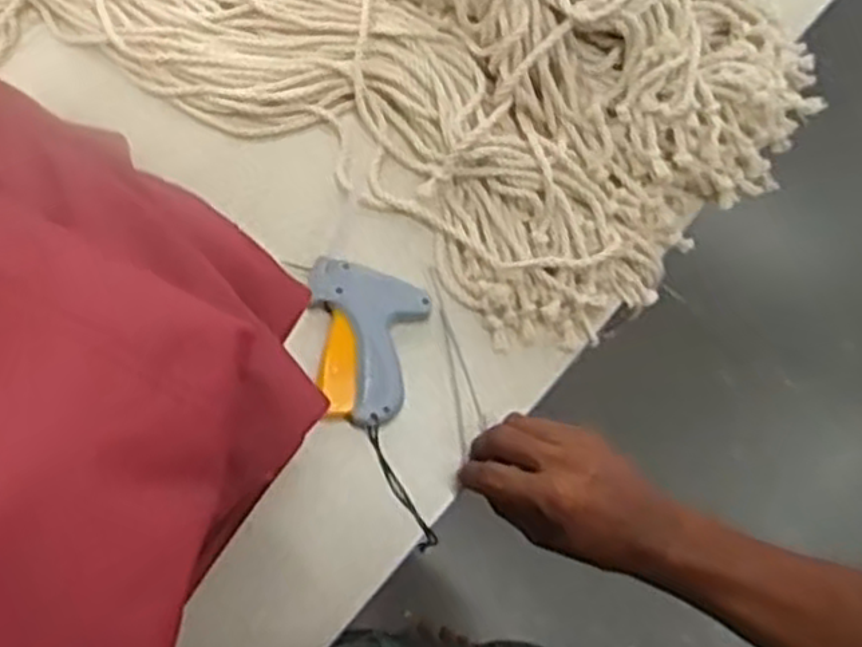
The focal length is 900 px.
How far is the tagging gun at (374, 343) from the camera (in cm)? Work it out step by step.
Opposite edges: (364, 265), (364, 429)
Real size ≈ 12.5 cm
Size in the image = 429 - 265 = 164 px
Depth = focal length · real size / size in the image = 900 · 12.5 / 164 = 68.6 cm
